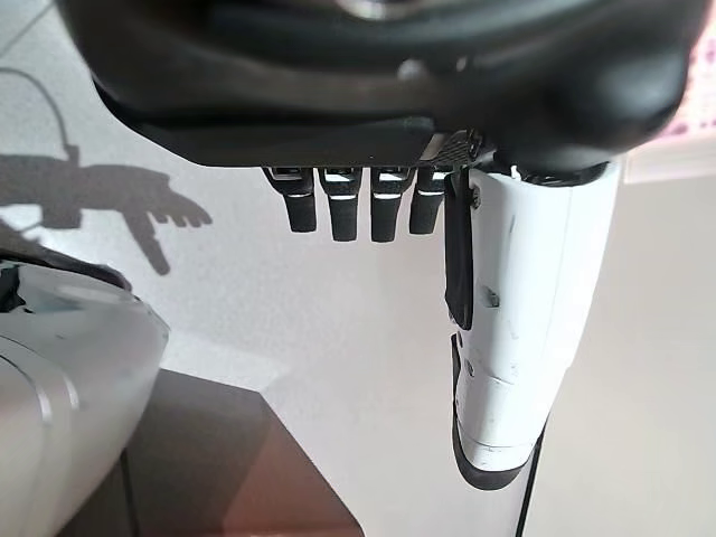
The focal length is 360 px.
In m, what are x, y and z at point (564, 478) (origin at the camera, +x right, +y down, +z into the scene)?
(0.784, 0.861, 1.447)

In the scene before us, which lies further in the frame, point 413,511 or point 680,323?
point 680,323

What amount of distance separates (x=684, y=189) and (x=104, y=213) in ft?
8.02

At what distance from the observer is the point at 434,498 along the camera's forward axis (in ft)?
3.92

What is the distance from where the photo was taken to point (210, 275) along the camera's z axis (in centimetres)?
65.4

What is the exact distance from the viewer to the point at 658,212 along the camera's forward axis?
1.86 meters

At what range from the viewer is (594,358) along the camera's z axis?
5.305 ft

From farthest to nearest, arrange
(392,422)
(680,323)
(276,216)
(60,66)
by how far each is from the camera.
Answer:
(680,323), (392,422), (276,216), (60,66)

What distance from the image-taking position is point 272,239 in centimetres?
73.4

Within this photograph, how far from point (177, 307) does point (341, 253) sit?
37.4 centimetres

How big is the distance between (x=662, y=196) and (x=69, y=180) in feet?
7.93

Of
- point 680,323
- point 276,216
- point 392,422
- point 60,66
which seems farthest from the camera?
point 680,323

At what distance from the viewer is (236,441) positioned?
497 mm

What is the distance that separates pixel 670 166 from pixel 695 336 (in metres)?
1.01

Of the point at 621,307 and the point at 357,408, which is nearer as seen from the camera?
the point at 357,408

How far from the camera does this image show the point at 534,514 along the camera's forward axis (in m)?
1.43

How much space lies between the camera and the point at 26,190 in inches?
19.21

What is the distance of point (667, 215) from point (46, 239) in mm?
2374

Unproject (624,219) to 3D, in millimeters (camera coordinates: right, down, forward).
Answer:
(1349, -224, 1906)

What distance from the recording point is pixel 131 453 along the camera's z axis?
1.207 ft

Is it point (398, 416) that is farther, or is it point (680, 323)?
point (680, 323)

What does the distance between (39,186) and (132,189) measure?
0.11 meters

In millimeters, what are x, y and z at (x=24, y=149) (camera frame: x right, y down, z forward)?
(-460, -152, 485)
